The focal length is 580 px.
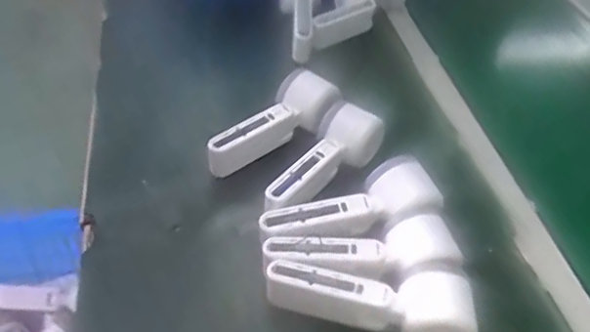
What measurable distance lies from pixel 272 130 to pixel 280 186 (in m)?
0.084

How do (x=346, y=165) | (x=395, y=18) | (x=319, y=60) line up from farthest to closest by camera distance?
(x=395, y=18)
(x=319, y=60)
(x=346, y=165)

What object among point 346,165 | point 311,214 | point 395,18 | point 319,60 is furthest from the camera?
point 395,18

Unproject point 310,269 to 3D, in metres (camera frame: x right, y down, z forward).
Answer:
(0.012, 0.082, 0.463)

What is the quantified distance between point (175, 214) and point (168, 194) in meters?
0.028

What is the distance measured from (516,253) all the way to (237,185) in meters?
0.268

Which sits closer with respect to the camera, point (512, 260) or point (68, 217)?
point (512, 260)

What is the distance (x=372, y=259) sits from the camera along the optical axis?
0.481 metres

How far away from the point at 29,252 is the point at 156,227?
474 millimetres

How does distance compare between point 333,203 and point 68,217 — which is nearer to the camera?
point 333,203

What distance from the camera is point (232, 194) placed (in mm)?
569

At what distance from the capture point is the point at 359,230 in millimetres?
507

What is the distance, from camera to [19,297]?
0.875 meters

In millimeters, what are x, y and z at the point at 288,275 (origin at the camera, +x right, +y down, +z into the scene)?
(-5, 87, 462)

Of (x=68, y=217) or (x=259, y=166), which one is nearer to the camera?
(x=259, y=166)

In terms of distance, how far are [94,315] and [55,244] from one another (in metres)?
0.477

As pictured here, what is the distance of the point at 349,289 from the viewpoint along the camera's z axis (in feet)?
1.491

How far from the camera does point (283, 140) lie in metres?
0.596

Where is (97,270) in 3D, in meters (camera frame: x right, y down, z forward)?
(-0.162, 0.086, 0.478)

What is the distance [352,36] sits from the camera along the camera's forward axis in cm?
74.2

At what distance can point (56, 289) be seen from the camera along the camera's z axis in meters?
0.899

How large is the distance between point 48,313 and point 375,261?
62.2 cm

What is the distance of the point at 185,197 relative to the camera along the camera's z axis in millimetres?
557
